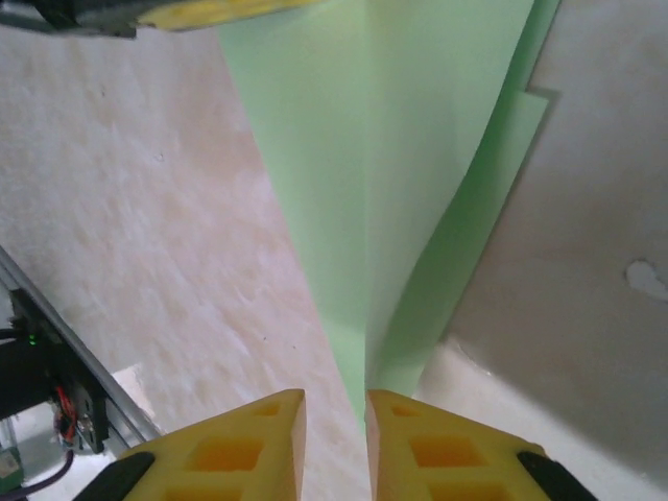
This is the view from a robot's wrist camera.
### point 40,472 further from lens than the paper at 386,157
Yep.

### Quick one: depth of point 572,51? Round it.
Roughly 8 cm.

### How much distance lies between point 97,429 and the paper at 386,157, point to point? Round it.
Roughly 34 cm.

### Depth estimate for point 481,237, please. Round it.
Roughly 10 cm.

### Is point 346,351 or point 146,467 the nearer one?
Point 146,467.

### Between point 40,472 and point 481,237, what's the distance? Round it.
Roughly 85 cm.

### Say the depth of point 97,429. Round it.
Roughly 33 cm.

